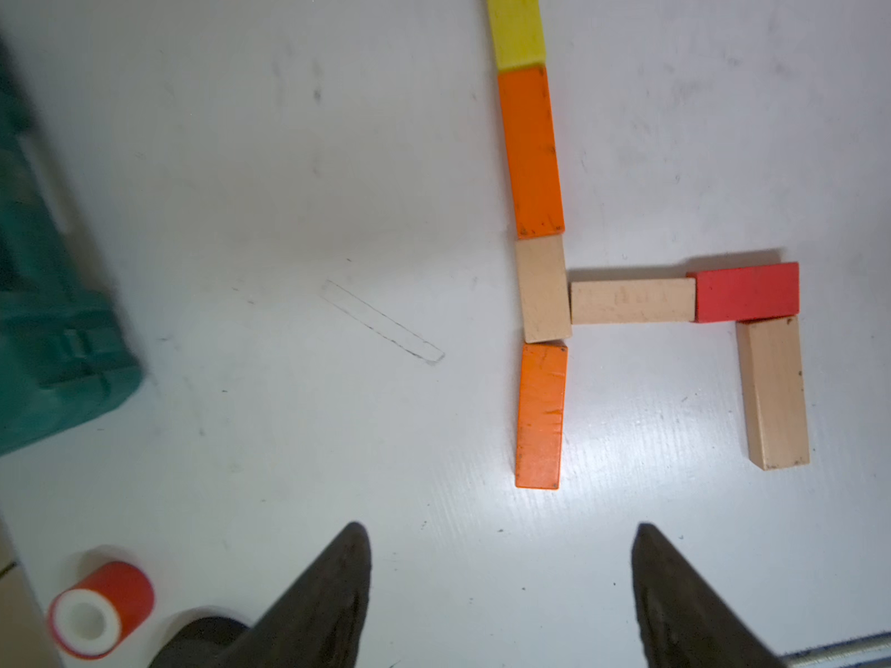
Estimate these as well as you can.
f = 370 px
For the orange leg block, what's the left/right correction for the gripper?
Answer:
Right 26 mm.
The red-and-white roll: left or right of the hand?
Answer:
Left.
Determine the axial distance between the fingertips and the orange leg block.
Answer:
125 mm.
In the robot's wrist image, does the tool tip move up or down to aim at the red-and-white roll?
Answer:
Down.
